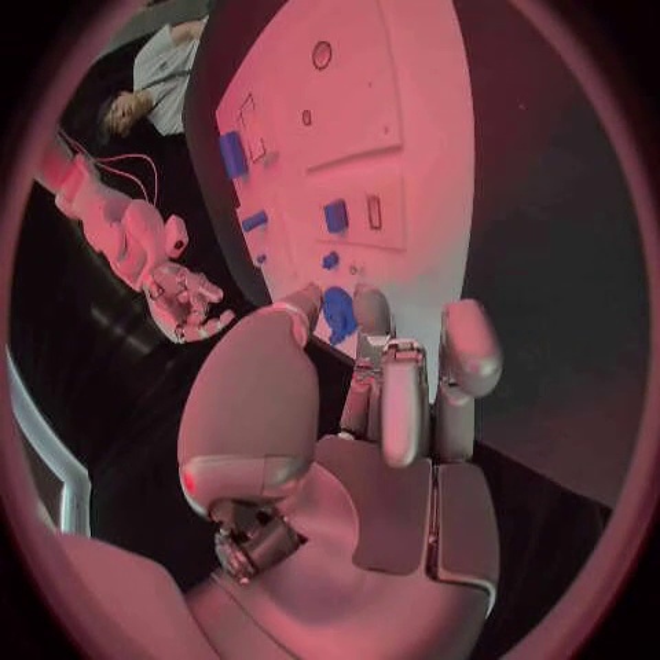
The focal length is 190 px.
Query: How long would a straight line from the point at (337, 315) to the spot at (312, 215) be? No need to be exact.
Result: ~10 cm.
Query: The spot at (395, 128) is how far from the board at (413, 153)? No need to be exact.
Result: ~2 cm.
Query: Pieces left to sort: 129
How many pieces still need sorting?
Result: 129 pieces
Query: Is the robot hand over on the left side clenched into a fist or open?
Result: Partly open
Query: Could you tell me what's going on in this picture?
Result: A robotic hand is holding a blue piece over a pale table with other blue pieces and outlined shapes on it, while another robot hand and a person are off to the left.
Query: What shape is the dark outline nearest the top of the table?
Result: It is a rounded, roughly oval outline.
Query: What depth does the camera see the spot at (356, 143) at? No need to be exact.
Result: ~12 cm.
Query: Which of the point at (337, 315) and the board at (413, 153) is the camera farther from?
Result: The point at (337, 315).
